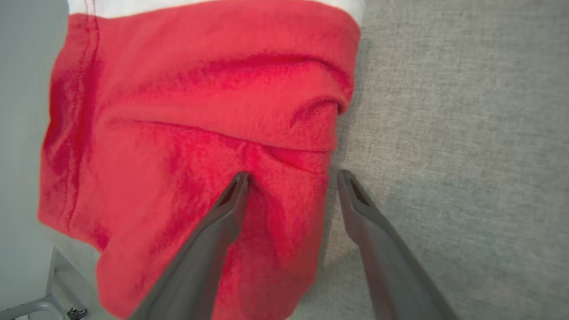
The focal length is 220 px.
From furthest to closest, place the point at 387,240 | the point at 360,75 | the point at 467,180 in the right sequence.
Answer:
1. the point at 360,75
2. the point at 467,180
3. the point at 387,240

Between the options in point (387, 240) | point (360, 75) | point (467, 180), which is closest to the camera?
point (387, 240)

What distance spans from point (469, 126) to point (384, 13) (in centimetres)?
7.1

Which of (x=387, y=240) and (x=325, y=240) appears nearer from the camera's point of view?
(x=387, y=240)

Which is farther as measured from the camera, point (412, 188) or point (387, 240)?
point (412, 188)

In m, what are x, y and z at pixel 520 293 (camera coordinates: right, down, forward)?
(0.092, 0.052, 0.079)

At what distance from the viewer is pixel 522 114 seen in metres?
0.09

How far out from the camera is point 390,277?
6.1cm

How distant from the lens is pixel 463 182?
9.1 cm

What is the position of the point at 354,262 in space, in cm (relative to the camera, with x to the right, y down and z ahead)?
(3.4, 4.9, 10.4)

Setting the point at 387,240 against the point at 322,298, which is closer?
the point at 387,240

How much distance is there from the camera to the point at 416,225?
9.6 centimetres

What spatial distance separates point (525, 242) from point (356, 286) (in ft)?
0.23

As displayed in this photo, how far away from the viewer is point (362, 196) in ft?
0.29

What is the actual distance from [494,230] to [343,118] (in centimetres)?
7.9

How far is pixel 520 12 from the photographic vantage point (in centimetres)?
9.0

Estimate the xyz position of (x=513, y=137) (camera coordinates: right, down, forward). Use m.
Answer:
(0.094, -0.009, 0.086)

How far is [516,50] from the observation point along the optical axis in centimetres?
8.9

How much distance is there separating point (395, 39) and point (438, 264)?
0.11 metres

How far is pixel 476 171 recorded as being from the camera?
3.52 inches

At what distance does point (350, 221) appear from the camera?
0.283 feet
